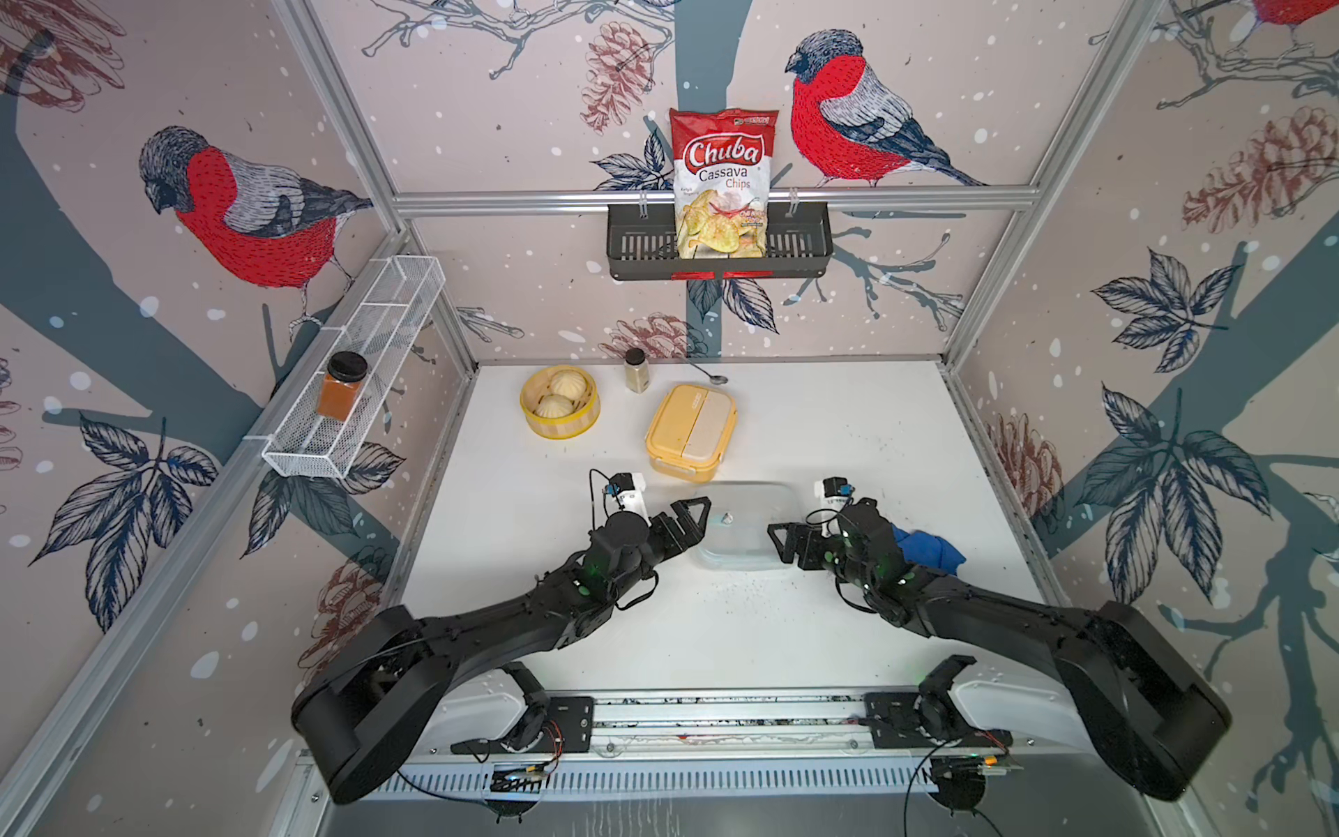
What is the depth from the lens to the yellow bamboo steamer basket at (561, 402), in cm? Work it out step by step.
Physical size: about 17.2 cm
Edge pixels: (561, 365), (561, 440)
Apparent size = 440 - 365 = 75 px
Focal length: about 510 px
Distance = focal length * physical size / apparent size = 510 * 17.2 / 75 = 117.0 cm
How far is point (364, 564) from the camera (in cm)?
88.3
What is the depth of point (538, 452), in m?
1.081
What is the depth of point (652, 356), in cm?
127.0
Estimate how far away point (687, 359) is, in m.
1.269
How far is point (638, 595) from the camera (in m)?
0.705
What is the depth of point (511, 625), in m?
0.530
